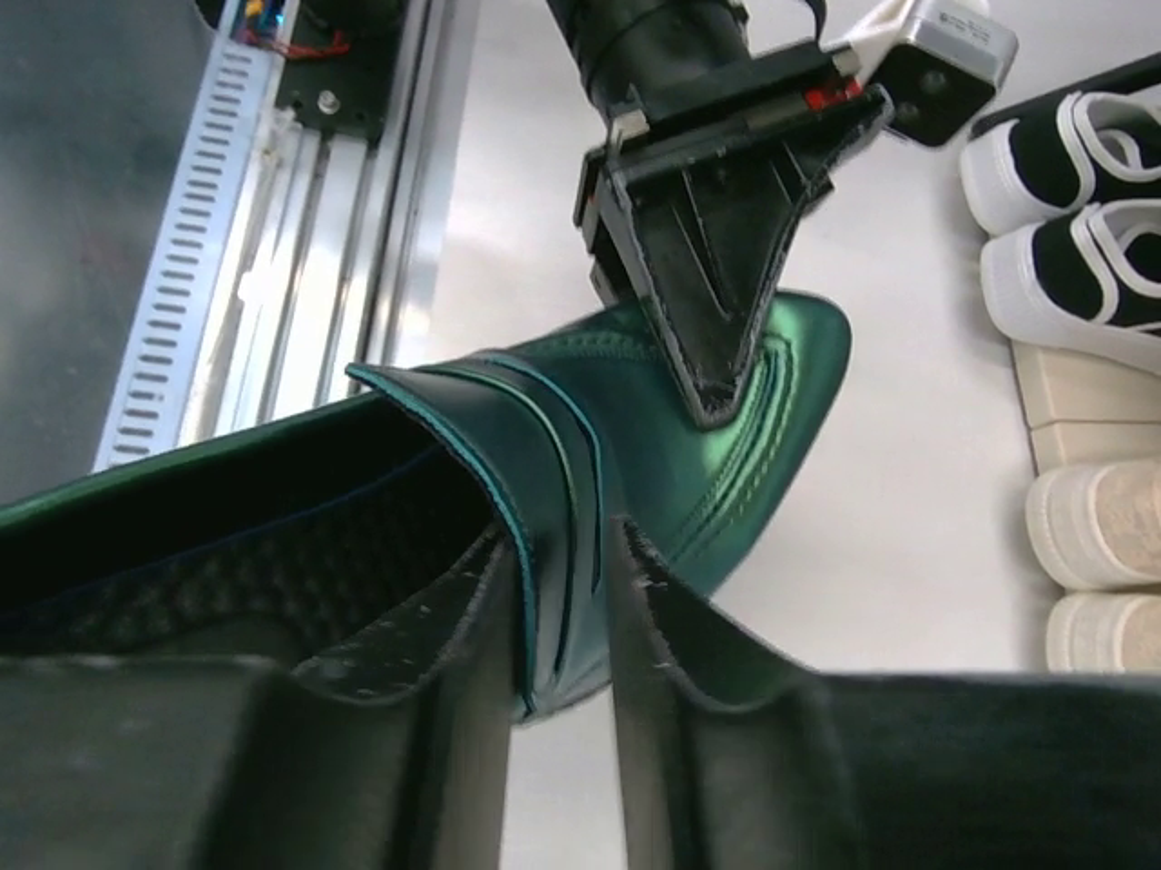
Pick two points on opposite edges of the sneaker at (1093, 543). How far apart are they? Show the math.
True size ≈ 7.5 cm
Edges: (1093, 466), (1093, 589)
Size in pixels = 589 - 466 = 123 px
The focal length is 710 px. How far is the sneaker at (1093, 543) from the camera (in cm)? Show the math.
Depth = focal length × true size / size in pixels = 710 × 7.5 / 123 = 43.3 cm
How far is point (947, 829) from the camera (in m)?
0.03
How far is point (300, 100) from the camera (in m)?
0.46
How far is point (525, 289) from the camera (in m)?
0.47
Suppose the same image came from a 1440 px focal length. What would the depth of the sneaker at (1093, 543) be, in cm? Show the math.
Depth = focal length × true size / size in pixels = 1440 × 7.5 / 123 = 87.8 cm
